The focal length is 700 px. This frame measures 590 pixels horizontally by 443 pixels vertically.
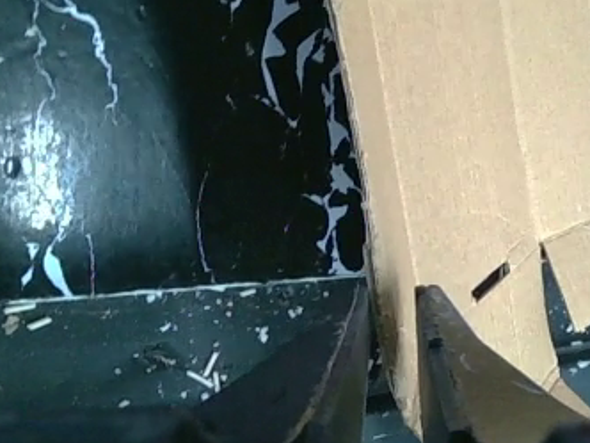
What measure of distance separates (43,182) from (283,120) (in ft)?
0.213

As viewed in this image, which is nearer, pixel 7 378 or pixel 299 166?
pixel 7 378

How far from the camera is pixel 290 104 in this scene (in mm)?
200

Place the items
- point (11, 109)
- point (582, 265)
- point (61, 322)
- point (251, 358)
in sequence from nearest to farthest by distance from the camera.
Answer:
point (11, 109), point (61, 322), point (251, 358), point (582, 265)

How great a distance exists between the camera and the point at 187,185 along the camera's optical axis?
18.7 centimetres

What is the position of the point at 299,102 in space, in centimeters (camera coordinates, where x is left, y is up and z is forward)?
(-0.2, 3.4, 20.1)

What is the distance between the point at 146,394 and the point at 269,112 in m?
0.084

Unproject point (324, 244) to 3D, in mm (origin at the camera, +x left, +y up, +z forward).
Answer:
(-9, -7, 209)

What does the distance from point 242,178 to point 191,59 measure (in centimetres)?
3.4

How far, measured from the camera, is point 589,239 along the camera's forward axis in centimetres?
27.0

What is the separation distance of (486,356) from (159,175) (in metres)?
0.109

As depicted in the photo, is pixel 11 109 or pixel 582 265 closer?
pixel 11 109

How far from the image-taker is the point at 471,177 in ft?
0.748

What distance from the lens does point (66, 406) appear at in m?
0.185

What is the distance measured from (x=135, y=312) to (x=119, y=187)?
0.039 metres

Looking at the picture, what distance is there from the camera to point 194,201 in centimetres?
18.8

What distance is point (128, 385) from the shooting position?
19.4cm

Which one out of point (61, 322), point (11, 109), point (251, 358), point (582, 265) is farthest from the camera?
point (582, 265)

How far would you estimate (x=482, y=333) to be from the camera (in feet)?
0.767

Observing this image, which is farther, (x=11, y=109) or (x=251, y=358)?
(x=251, y=358)

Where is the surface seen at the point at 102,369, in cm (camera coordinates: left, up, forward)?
(5.0, -3.9, 19.3)

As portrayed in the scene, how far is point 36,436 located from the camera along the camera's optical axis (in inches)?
1.40
